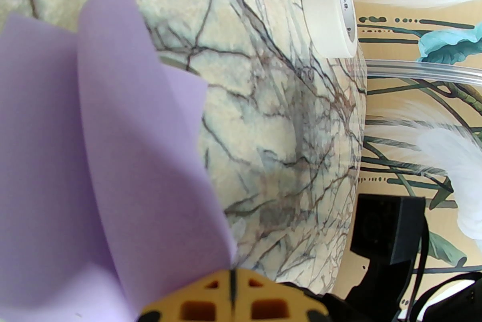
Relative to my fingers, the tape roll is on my right.
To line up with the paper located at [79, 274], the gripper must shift left.
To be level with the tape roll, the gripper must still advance 189 millimeters.
